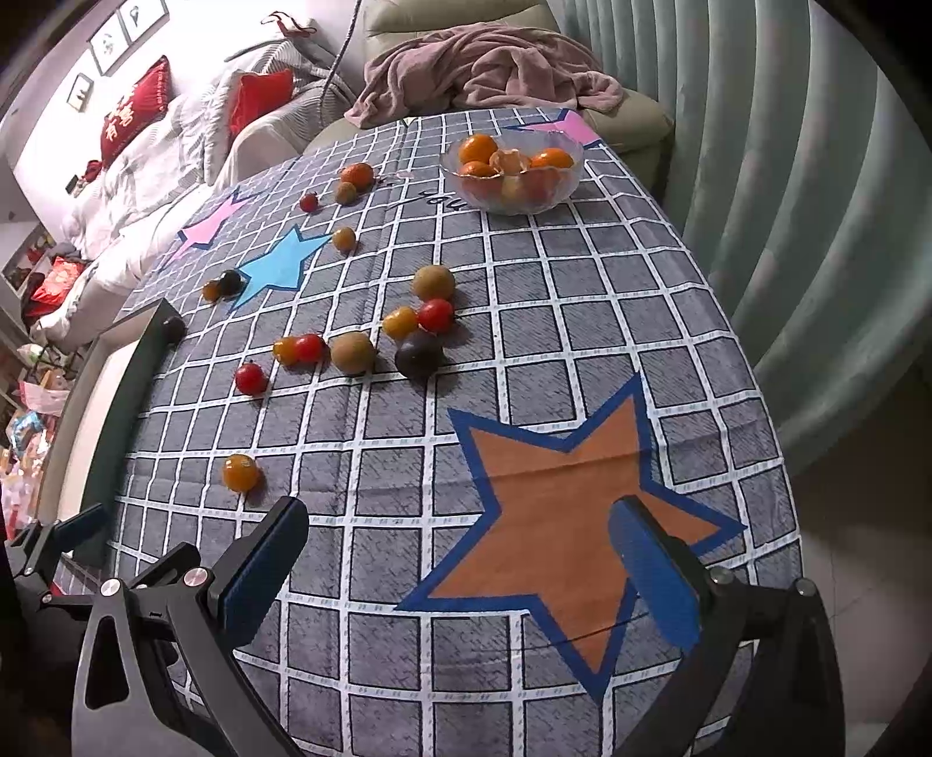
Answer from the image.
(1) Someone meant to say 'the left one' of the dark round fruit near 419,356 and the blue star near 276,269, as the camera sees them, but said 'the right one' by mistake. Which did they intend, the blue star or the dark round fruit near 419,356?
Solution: the blue star
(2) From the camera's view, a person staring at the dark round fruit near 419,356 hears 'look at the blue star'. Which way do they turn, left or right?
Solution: left
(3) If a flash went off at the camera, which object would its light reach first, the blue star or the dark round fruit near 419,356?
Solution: the dark round fruit
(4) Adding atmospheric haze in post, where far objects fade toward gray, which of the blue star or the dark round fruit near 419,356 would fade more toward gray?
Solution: the blue star
